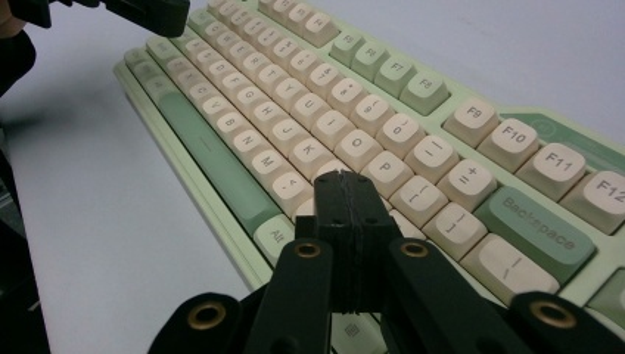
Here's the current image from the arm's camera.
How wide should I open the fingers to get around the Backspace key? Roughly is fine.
2 centimeters or so.
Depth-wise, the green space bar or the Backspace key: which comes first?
The Backspace key is closer.
